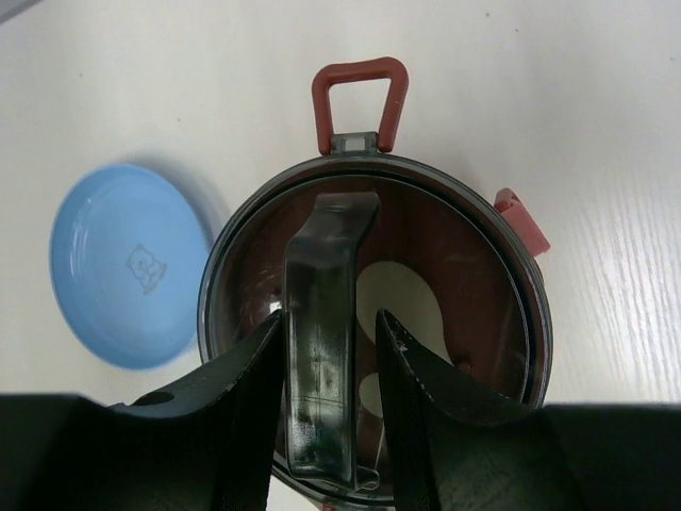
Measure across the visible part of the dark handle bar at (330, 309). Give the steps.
True size: about 9.1 cm
Endpoints: (330, 194), (330, 484)
Size in the image = 484 - 194 = 290 px
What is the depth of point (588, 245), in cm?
28.7
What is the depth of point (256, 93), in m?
0.359
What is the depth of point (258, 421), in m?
0.088
